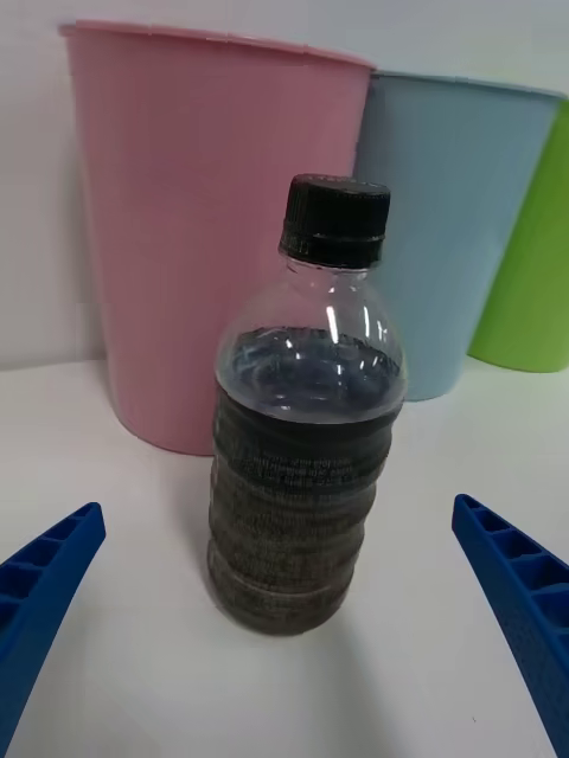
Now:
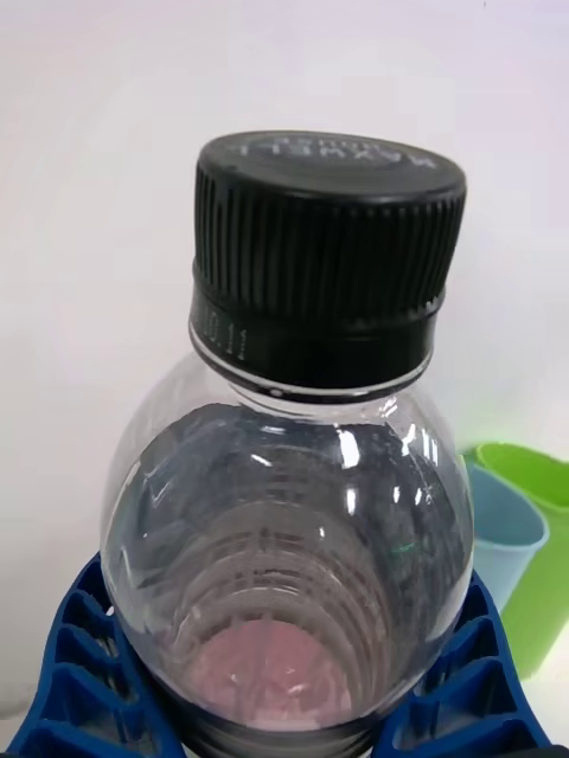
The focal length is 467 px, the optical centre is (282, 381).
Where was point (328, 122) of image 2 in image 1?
out of view
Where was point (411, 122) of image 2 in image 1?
out of view
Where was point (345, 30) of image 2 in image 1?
out of view
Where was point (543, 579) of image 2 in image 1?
out of view
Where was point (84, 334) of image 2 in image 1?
out of view
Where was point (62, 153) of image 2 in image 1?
out of view
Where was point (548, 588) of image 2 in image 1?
out of view
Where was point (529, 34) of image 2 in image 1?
out of view
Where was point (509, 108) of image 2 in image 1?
out of view
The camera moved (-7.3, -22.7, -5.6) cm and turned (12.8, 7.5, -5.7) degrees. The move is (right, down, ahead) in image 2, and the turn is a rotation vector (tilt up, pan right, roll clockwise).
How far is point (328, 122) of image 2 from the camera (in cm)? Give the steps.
Match in image 1: out of view, so can't triangulate
Depth by eye ≈ 32.6 cm
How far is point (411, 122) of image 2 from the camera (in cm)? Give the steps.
Match in image 1: out of view, so can't triangulate
Depth by eye ≈ 35.9 cm
